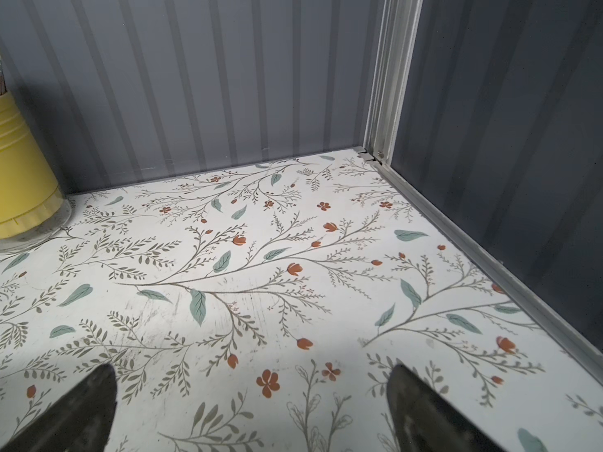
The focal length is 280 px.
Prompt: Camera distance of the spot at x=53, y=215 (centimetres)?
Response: about 30.0 centimeters

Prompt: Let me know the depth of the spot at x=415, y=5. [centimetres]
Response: about 40.0 centimeters

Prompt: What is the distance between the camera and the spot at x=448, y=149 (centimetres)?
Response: about 40.0 centimeters

